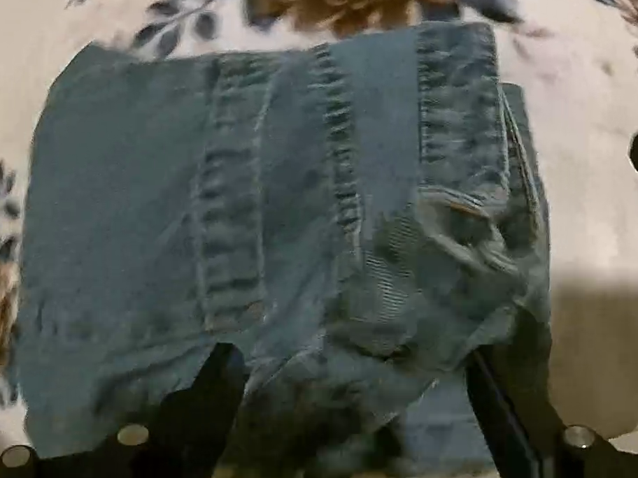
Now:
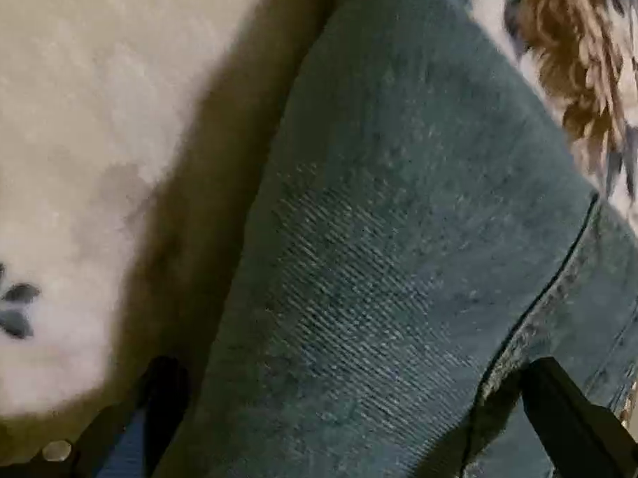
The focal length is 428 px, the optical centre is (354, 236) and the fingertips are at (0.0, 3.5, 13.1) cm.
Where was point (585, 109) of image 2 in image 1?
[363, 7]
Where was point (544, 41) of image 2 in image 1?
[290, 2]
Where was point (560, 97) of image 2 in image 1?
[320, 23]
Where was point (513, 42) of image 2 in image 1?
[258, 28]
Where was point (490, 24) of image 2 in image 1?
[230, 36]
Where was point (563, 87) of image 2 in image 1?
[322, 14]
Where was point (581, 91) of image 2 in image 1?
[352, 0]
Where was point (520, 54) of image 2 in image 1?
[268, 29]
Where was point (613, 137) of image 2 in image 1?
out of view
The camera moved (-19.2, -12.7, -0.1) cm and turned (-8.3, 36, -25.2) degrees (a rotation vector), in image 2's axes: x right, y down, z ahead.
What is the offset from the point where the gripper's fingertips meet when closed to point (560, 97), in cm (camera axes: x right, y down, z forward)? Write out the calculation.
In image 1: (320, 23)
Lens distortion: noticeable, but triangulation still works here
With the camera's turn undone = (320, 23) rotated by (8.3, -36, 25.2) degrees = (142, -182)
Parallax in x = 142 − 560 = -418 px
Pixels from centre = 142 − 354 = -212 px
Depth = (focal length × move right − pixels from centre × move ahead) / parallax = (428 × (-19.2) − (-212) × (-0.1)) / (-418) = (-8217.6 − 21.2) / (-418) = -8238.8 / (-418) = 19.7 cm
Right of the camera ≈ 10.8 cm
Down from the camera ≈ -7.3 cm
From the fingertips = (right, down, depth) − fingertips = (10.8, -7.3, 19.7) − (0.0, 3.5, 13.1) = (10.8, -10.8, 6.6) cm
Between the fingers? no
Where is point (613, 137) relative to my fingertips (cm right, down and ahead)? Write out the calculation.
In image 1: out of view, so can't triangulate
Depth by eye ≈ 23.2 cm
Right of the camera ≈ 16.6 cm
Down from the camera ≈ -6.4 cm
From the fingertips = (right, down, depth) − fingertips = (16.6, -6.4, 23.2) − (0.0, 3.5, 13.1) = (16.6, -9.9, 10.1) cm
Between the fingers? no
